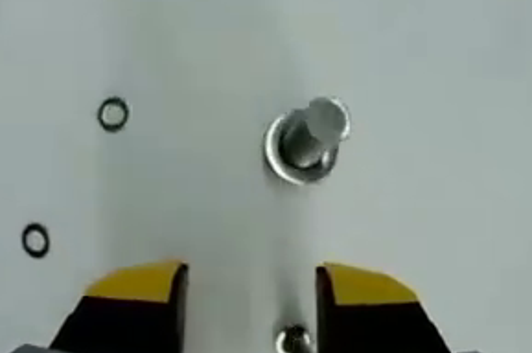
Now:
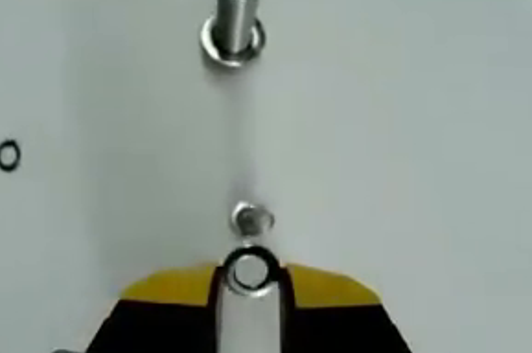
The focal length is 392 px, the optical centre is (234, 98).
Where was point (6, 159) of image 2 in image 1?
[33, 244]
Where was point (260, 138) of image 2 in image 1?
[310, 255]
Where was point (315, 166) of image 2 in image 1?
hidden
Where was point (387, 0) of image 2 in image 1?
[463, 98]
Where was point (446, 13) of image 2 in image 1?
[519, 114]
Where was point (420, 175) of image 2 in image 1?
[464, 295]
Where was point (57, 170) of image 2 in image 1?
[85, 262]
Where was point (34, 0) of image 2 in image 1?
[65, 55]
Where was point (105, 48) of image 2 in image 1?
[146, 131]
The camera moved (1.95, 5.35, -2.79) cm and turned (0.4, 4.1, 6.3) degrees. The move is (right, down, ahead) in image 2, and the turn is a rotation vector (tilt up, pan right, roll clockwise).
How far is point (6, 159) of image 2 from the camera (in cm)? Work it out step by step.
Same point in image 1: (33, 244)
Lens distortion: too large to triangulate
Depth: about 19.8 cm
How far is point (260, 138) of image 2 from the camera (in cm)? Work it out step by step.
Same point in image 1: (310, 255)
Lens distortion: too large to triangulate
Depth: about 21.2 cm
